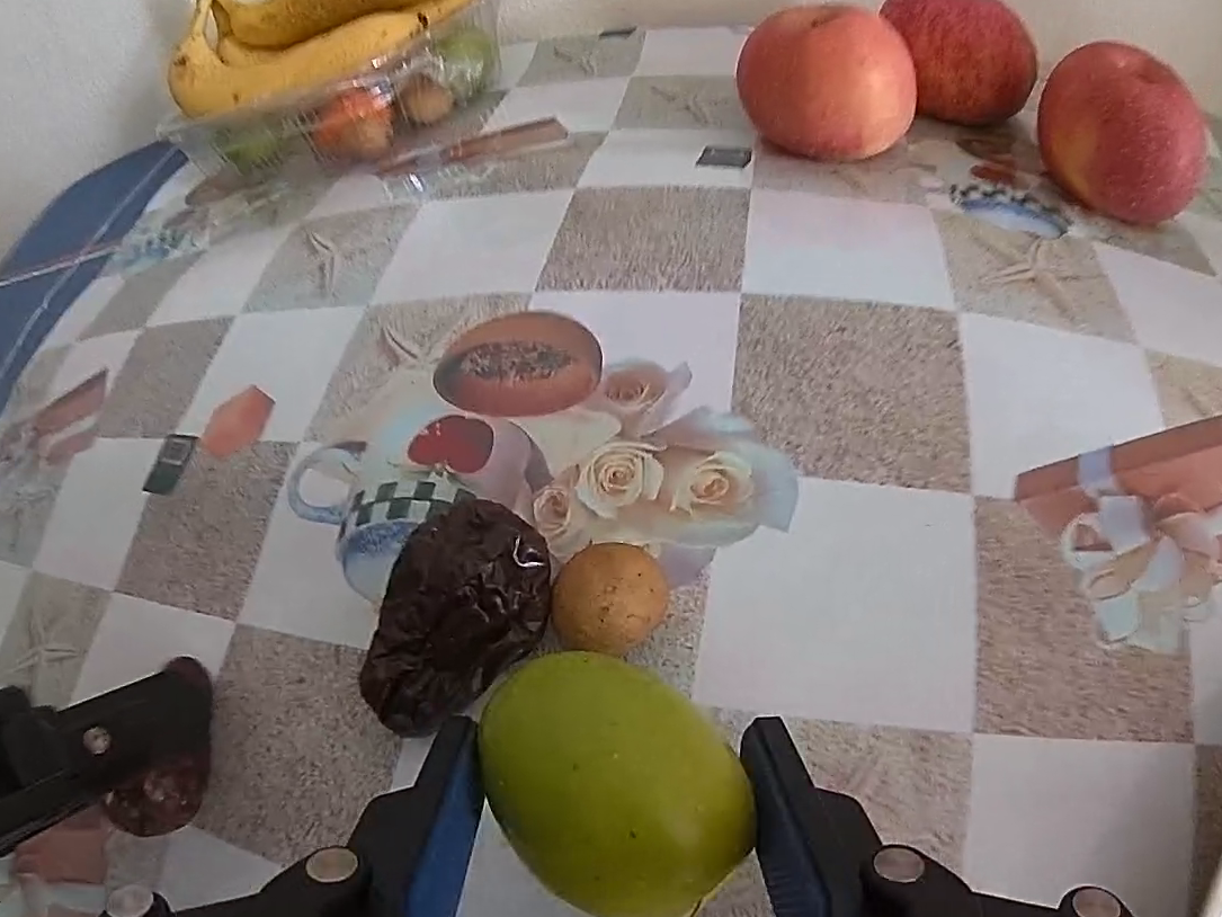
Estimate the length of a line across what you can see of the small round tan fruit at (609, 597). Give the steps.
Real span ≈ 2.5 cm
Edges: (552, 590), (669, 606)
Apparent span = √((669 - 552)² + (606 - 590)²) = 118 px
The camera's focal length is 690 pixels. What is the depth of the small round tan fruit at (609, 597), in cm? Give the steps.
Depth = focal length · real span / apparent span = 690 · 2.5 / 118 = 14.6 cm
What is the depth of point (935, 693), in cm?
14.4
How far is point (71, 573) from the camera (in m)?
0.207
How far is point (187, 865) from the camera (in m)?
0.151
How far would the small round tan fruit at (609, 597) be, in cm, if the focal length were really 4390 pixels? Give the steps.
Depth = focal length · real span / apparent span = 4390 · 2.5 / 118 = 93.0 cm
